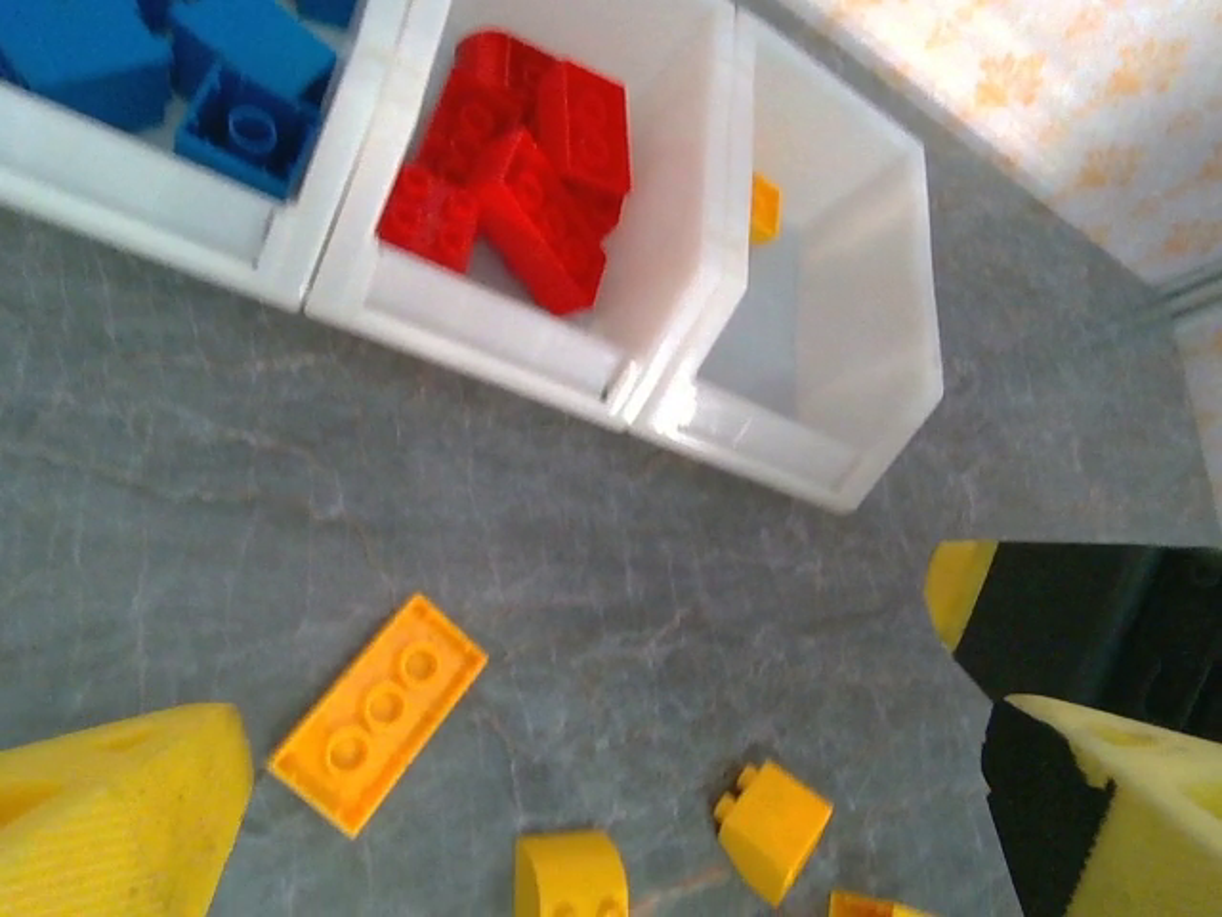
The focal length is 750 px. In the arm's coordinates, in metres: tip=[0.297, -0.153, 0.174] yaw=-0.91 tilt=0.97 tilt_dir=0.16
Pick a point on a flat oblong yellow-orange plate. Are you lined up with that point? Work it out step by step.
Flat oblong yellow-orange plate: at (379, 711)
Going straight down, the gripper lands at: (313, 741)
Gap right in the picture ~ 0.018 m
Gap up in the picture ~ 0.008 m
Picture right, in the arm's axes = (cos(yaw), sin(yaw)) = (cos(-0.91), sin(-0.91)) = (0.614, -0.790)
Picture up, in the arm's axes = (-sin(yaw), cos(yaw)) = (0.790, 0.614)
Move = gap right * picture right + gap up * picture up = 0.018 * (0.614, -0.790) + 0.008 * (0.790, 0.614) = (0.017, -0.009) m
Goal = tip + move = (0.297, -0.153) + (0.017, -0.009) = (0.314, -0.162) m
Length of the move = sqrt(0.017**2 + (-0.009)**2) = 0.019 m
Lined up (within 0.02 m)? 0.019 < 0.02, so yes
